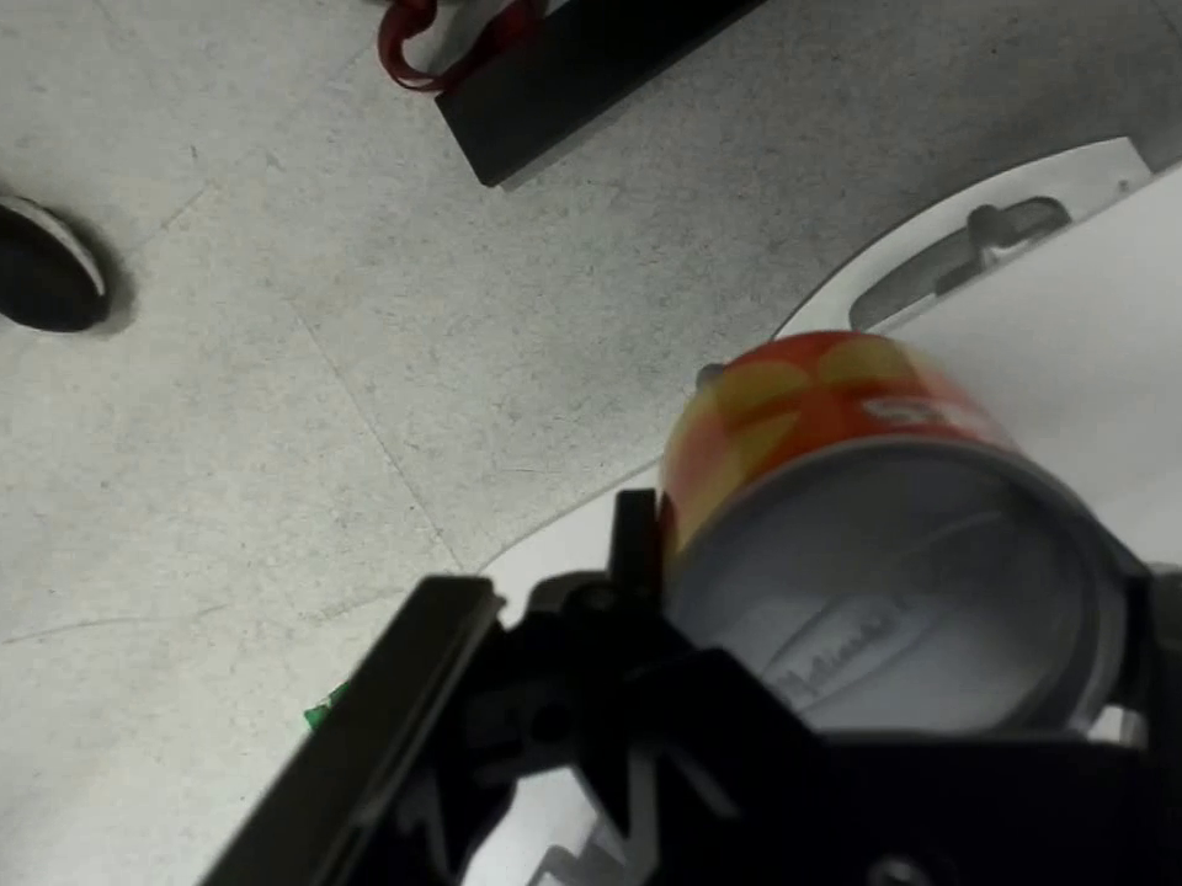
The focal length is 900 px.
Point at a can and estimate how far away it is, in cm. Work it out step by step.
Position in the image: (899, 570)
Endpoints: (661, 527), (1109, 537)
Span in pixels = √((1109 − 661)² + (537 − 527)²) = 448 px
Actual span ≈ 6.8 cm
Depth = focal length × actual span / span in pixels = 900 × 6.8 / 448 = 13.7 cm
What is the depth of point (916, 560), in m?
0.135
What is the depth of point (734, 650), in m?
0.138
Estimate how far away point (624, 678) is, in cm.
10.2
